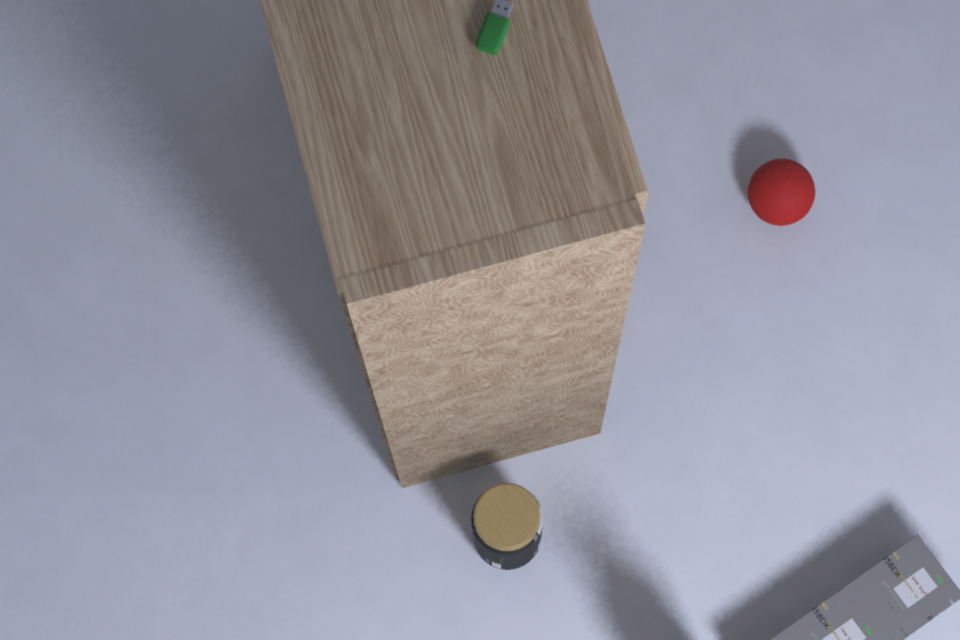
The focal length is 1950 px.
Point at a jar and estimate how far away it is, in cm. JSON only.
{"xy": [507, 526], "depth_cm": 175.9}
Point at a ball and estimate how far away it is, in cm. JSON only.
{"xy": [781, 192], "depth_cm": 190.0}
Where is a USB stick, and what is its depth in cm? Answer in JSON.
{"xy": [494, 27], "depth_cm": 129.8}
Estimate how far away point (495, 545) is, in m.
1.756
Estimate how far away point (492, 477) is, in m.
1.897
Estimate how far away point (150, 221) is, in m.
1.971
